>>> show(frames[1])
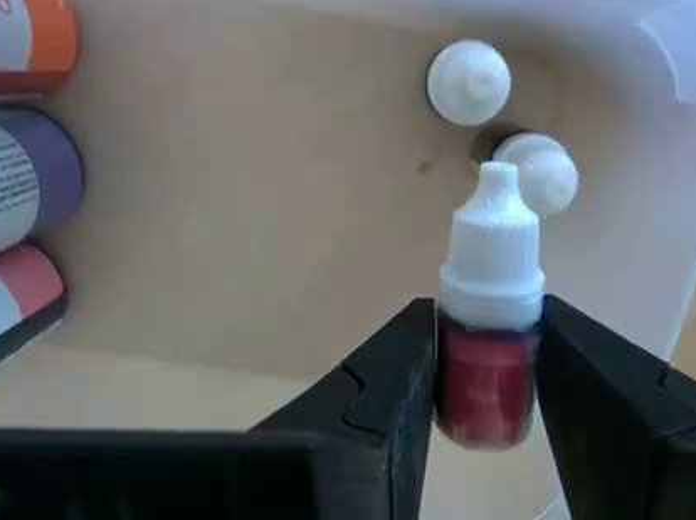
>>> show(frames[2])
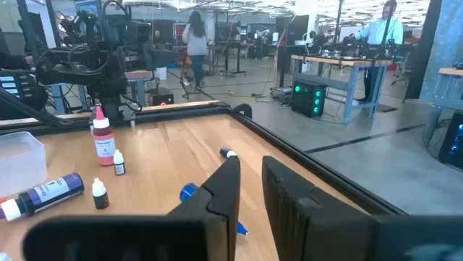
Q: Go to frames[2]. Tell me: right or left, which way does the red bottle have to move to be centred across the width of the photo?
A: right
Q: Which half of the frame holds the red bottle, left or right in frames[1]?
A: right
